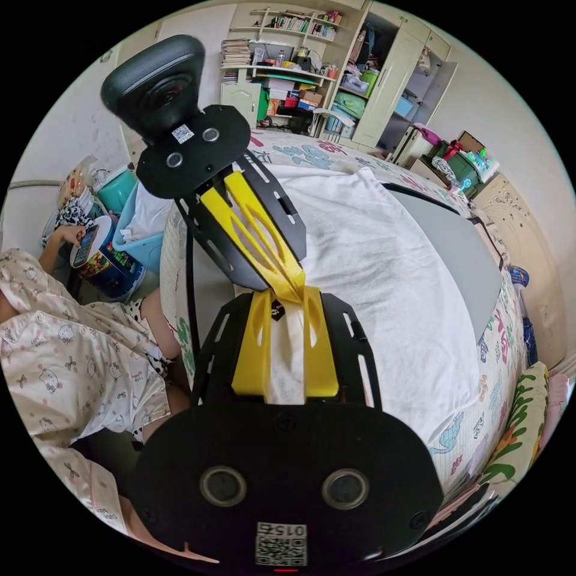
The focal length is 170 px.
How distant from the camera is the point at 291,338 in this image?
28.4cm

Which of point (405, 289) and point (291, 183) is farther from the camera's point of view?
point (291, 183)

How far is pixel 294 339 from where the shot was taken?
284 mm

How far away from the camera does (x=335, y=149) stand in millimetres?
905

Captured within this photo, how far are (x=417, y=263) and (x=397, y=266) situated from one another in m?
0.099

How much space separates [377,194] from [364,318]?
22.33 inches

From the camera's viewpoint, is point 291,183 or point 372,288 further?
point 291,183

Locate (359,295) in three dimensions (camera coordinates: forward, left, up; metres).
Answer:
(0.325, -0.149, -0.007)

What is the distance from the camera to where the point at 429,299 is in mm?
350

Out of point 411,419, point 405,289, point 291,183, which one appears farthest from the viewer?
point 291,183

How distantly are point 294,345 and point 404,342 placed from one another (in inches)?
9.37

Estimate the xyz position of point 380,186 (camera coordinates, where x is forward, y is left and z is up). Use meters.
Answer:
(0.617, -0.433, 0.485)

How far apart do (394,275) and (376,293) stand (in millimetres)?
85

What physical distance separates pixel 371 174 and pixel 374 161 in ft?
2.180

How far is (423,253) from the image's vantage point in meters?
0.426

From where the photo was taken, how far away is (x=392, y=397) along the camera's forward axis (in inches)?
9.99

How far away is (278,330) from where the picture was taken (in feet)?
0.945

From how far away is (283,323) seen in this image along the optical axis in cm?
29.3

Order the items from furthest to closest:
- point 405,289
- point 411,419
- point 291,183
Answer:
point 291,183 > point 405,289 > point 411,419

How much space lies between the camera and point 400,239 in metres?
0.432

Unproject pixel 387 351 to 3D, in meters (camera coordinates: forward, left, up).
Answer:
(0.286, -0.201, -0.118)

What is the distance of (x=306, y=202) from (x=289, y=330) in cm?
36.4

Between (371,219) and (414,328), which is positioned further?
(371,219)
